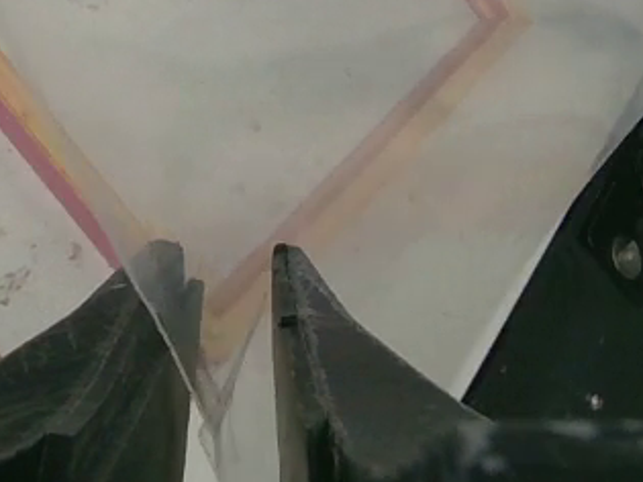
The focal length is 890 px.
The spot at x=588, y=166 is at a depth of 24.9 inches.
The estimated depth of the spot at x=33, y=323 from the camera is 15.1 inches.
Comparing how far the spot at x=72, y=227 and the spot at x=497, y=141 are from the camera, the farther is the spot at x=497, y=141.
The distance between the lens and the spot at x=205, y=119 is 17.9 inches.
The real-world distance between the spot at x=497, y=141 and the spot at x=433, y=60 is approximately 2.7 inches.
The z-distance from the camera to the spot at x=433, y=60 is 22.1 inches.
A straight line from the spot at x=639, y=237 to the spot at x=72, y=227 would be 16.0 inches long.
